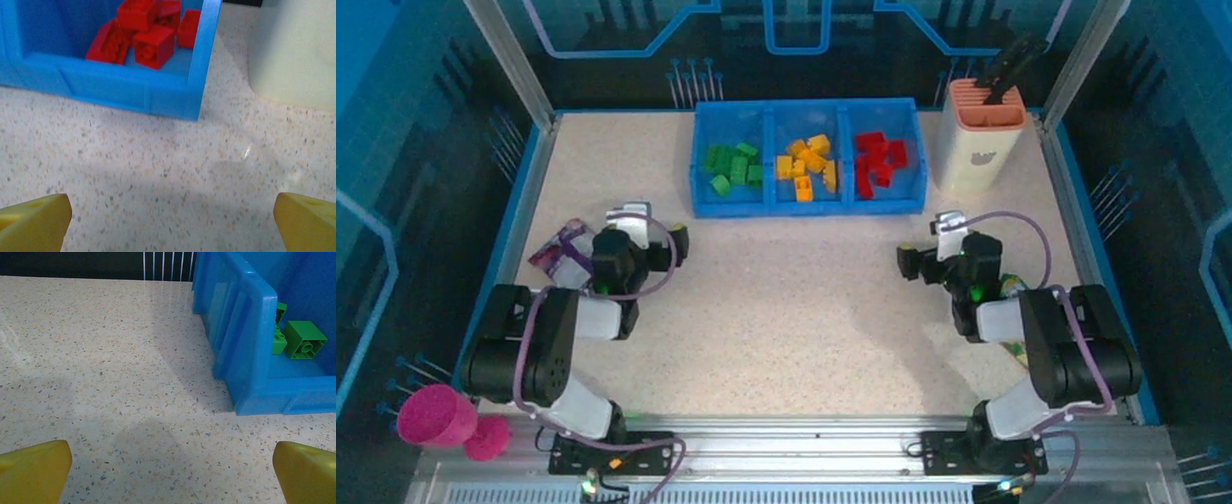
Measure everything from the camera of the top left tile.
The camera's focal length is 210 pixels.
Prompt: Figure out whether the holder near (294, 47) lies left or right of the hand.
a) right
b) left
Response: a) right

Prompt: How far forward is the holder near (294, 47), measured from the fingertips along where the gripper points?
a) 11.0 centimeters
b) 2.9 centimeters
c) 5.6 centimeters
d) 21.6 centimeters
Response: a) 11.0 centimeters

